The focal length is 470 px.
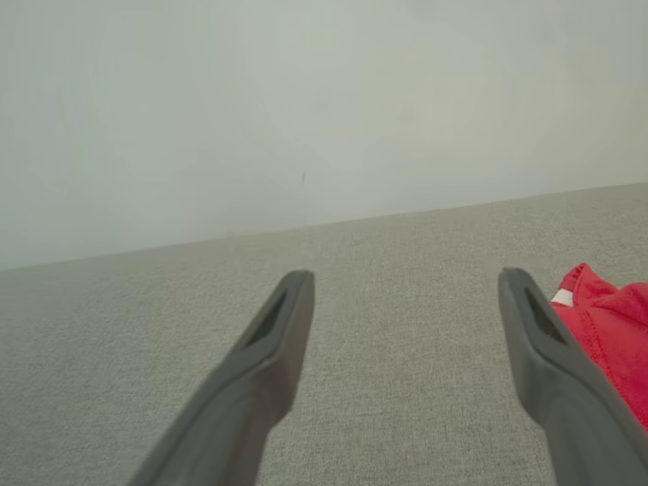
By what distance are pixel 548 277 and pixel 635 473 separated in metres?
0.256

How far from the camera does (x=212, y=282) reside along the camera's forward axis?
381mm

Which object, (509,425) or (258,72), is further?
(258,72)

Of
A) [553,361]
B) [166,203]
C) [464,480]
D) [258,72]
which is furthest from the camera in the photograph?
[166,203]

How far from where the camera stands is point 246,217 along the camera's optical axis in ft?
2.040

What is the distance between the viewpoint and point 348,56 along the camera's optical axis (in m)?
0.506

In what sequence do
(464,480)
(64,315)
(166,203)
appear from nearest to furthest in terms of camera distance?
1. (464,480)
2. (64,315)
3. (166,203)

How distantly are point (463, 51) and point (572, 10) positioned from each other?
121 millimetres

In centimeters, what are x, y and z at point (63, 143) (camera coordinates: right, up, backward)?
(-30.1, 11.6, -61.0)

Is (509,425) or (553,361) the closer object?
(553,361)

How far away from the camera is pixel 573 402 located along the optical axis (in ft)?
0.222

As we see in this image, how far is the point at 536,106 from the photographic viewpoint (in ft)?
1.620

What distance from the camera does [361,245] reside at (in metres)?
0.387

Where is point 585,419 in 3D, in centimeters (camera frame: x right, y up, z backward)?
(3.9, -2.7, -6.5)

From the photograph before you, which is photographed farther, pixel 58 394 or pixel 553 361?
pixel 58 394

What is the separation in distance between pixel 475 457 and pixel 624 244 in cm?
20.9

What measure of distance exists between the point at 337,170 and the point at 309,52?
5.33 inches

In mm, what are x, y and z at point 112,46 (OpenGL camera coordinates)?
(-222, 209, -543)

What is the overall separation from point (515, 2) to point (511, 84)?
0.276ft

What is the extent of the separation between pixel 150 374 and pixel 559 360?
270mm

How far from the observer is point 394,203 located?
1.905 feet

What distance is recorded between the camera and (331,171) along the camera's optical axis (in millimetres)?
573

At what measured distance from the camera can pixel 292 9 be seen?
0.493 m
